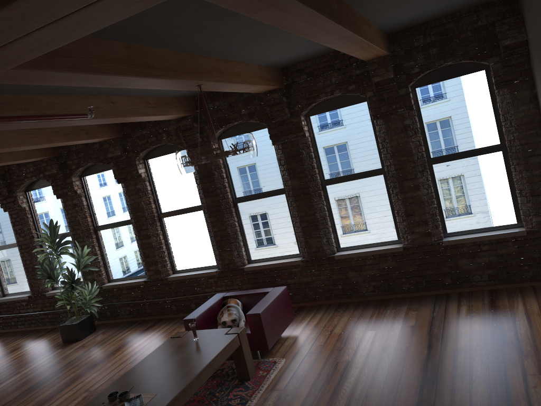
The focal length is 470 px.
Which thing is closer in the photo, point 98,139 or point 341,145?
point 341,145

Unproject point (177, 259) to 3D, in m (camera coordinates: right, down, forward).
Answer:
(-1.56, 1.31, 7.88)

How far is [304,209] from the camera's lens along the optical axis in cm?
667

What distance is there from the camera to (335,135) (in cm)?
652

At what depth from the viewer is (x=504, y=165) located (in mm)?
5735

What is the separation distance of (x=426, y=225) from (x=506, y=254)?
3.23ft

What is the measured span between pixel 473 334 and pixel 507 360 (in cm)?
63

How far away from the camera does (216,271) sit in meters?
7.42

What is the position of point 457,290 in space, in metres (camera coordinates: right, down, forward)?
(2.40, 1.40, 6.00)

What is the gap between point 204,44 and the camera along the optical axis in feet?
13.7

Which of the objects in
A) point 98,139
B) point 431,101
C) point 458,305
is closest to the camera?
point 458,305

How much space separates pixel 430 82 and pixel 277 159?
236 cm

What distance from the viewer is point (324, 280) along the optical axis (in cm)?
673

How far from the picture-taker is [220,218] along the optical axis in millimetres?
7232

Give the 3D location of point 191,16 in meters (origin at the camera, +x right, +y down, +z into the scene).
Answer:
(-0.56, -1.16, 3.29)

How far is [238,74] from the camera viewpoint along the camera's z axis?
17.0 ft

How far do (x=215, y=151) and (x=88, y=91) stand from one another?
1.70 m

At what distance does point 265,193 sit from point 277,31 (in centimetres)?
312

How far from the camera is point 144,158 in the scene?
781 centimetres

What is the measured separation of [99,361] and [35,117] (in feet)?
14.1

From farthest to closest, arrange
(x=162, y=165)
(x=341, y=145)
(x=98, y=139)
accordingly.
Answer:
(x=162, y=165), (x=98, y=139), (x=341, y=145)

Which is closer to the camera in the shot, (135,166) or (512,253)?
(512,253)
